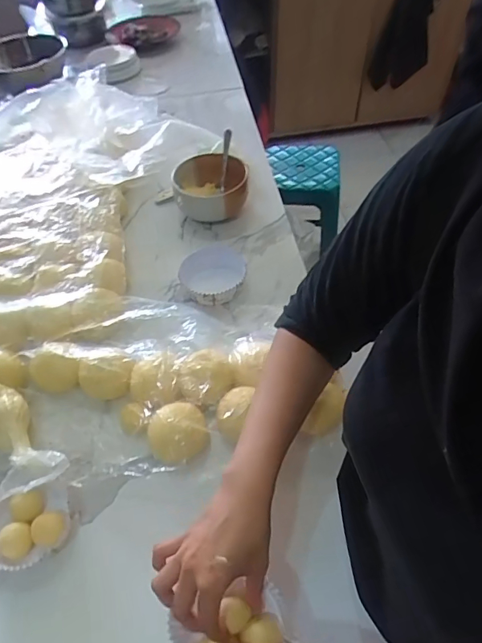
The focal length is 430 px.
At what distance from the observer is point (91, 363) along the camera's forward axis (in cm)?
53.5

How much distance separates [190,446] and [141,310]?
219 millimetres

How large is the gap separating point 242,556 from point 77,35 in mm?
1397

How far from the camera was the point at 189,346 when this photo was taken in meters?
0.55

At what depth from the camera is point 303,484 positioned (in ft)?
1.58

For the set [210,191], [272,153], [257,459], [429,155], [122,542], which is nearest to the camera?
[429,155]

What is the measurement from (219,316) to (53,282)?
24.7cm

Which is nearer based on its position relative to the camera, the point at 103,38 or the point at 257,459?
the point at 257,459

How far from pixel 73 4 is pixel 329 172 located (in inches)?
33.31

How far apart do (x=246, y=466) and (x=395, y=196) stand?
0.24m

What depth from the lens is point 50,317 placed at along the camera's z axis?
596 mm

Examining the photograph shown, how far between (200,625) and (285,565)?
0.13 metres

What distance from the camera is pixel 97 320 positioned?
0.59 meters

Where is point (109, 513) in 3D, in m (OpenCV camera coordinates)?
(-0.151, 0.219, 0.462)

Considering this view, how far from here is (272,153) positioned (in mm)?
1572

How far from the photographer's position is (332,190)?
1415mm

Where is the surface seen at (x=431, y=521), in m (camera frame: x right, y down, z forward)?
(0.176, 0.187, 0.390)

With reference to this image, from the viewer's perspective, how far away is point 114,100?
0.95m

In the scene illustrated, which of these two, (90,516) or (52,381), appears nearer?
(90,516)

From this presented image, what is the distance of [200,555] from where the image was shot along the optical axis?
0.32m

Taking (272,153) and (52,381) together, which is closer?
(52,381)

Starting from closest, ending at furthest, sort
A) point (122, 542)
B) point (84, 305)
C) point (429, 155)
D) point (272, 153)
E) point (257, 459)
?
point (429, 155), point (257, 459), point (122, 542), point (84, 305), point (272, 153)

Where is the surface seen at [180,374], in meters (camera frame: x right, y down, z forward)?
(-0.075, 0.068, 0.526)
